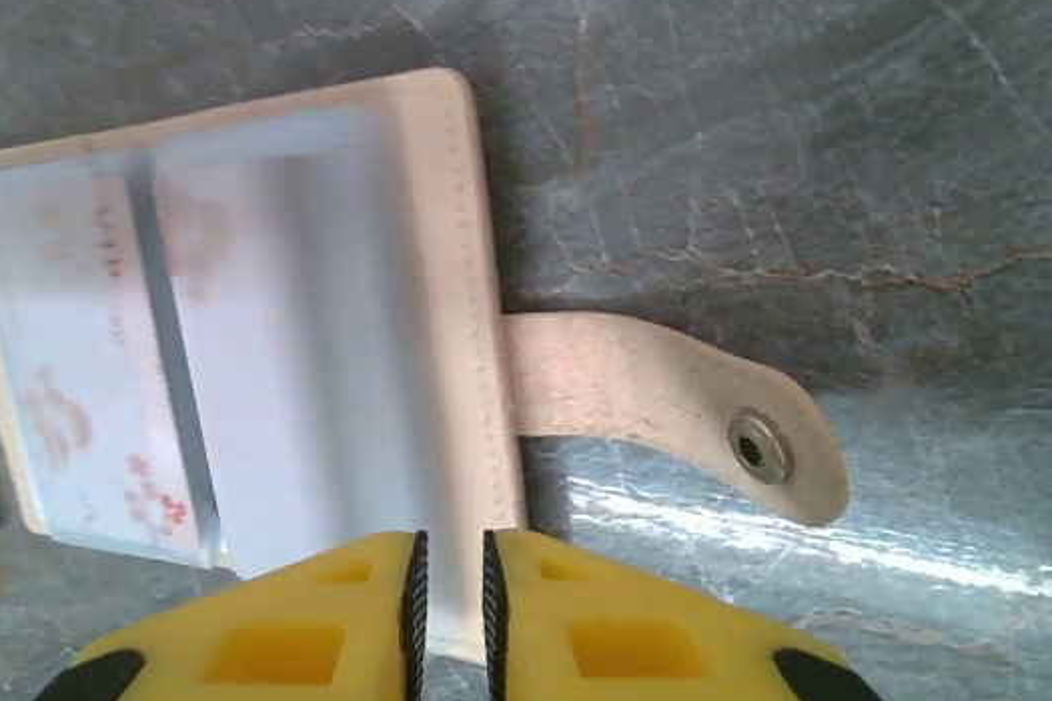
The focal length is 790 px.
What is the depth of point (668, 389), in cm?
11.7
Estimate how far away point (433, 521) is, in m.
0.14
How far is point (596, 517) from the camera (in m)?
0.14
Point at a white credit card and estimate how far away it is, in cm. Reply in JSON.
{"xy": [59, 257], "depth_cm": 17.8}
